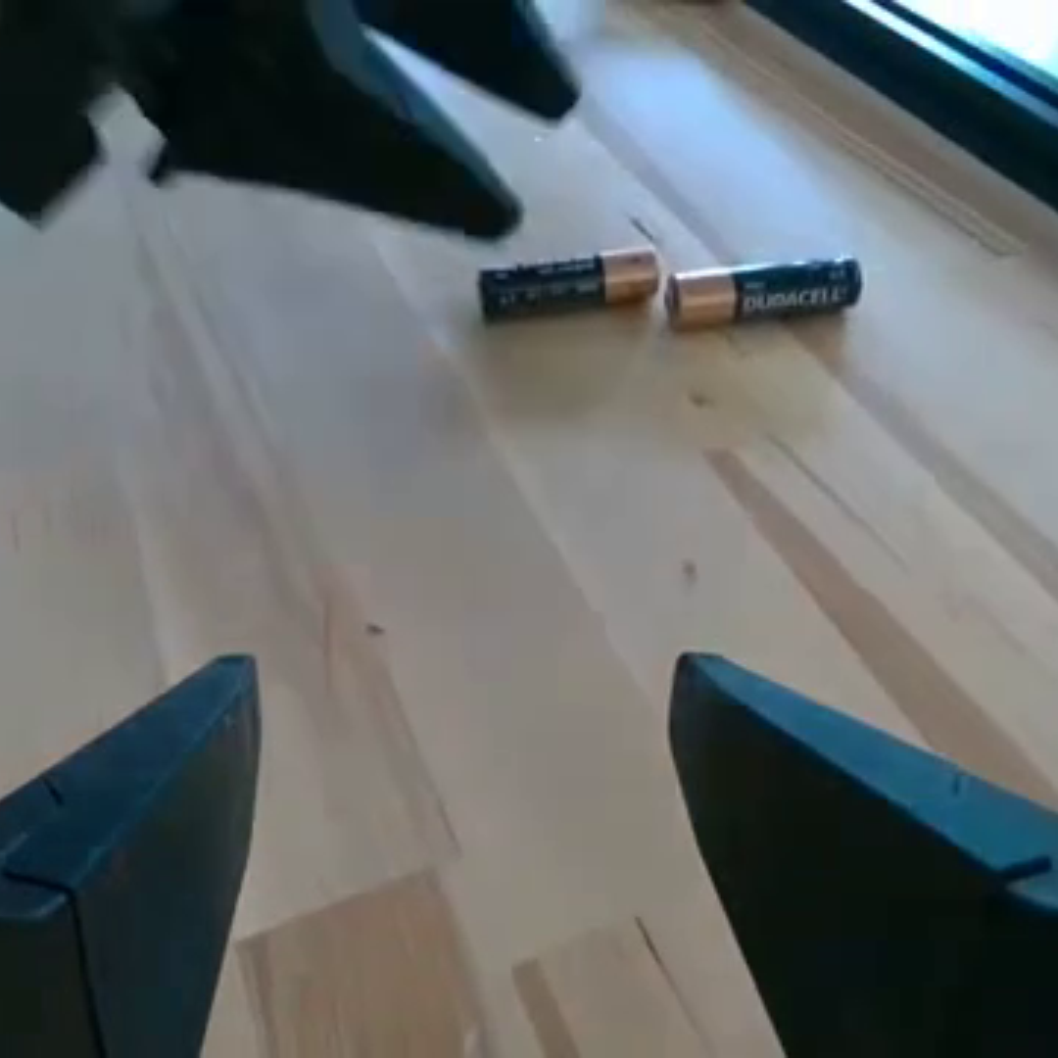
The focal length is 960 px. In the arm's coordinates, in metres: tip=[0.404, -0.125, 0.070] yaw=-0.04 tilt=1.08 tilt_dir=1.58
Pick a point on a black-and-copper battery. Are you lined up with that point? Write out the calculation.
Black-and-copper battery: at (601, 280)
Spot straight below the gripper: (491, 920)
Gap right in the image: about 0.041 m
Gap up in the image: about 0.163 m
Image right, in the arm's axes = (cos(yaw), sin(yaw)) = (cos(-0.04), sin(-0.04)) = (0.999, -0.040)
Image up, in the arm's axes = (-sin(yaw), cos(yaw)) = (0.040, 0.999)
Move = gap right * image right + gap up * image up = 0.041 * (0.999, -0.040) + 0.163 * (0.040, 0.999) = (0.047, 0.161) m
New position = tip + move = (0.404, -0.125) + (0.047, 0.161) = (0.451, 0.036) m
Length of the move = sqrt(0.047^2 + 0.161^2) = 0.168 m
Lined up (within 0.02 m)? 0.168 >= 0.02, so no
